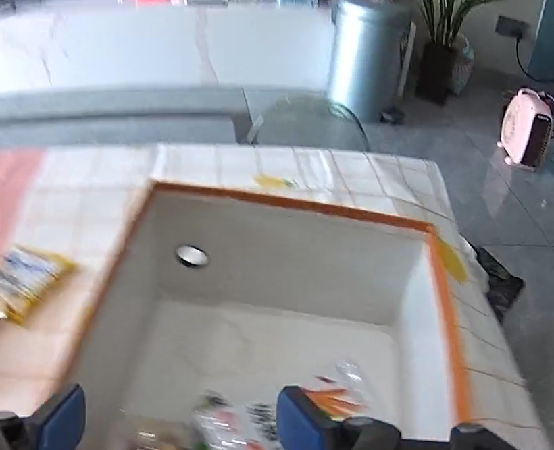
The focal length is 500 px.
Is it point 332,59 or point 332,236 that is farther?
point 332,59

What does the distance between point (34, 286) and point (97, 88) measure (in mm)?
1478

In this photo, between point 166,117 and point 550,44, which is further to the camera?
point 550,44

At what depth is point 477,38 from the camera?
6.819ft

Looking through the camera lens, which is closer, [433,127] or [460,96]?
[433,127]

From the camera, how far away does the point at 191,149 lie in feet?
2.06

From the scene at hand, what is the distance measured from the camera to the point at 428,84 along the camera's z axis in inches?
76.68

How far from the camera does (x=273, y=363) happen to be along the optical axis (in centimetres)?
39.0

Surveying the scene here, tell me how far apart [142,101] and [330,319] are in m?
1.41

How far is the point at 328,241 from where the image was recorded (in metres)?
0.38

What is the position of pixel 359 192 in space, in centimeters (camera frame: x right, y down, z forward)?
(9.8, -3.9, 59.5)

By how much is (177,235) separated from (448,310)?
0.21 meters

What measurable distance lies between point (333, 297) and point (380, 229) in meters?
0.08

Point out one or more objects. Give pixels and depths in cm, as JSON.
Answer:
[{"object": "yellow packet", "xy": [17, 284], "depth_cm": 40.1}, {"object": "white noodle-stick packet", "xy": [250, 440], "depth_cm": 30.8}, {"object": "grey bin", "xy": [365, 54], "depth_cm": 158.5}, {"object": "pink heater", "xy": [527, 135], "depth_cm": 153.8}]

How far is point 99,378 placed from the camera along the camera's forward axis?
0.28 meters

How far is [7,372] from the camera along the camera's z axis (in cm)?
34.4

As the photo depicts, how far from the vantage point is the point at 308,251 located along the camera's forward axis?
0.39m

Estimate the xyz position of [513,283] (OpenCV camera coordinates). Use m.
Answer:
(0.388, 0.085, 0.758)
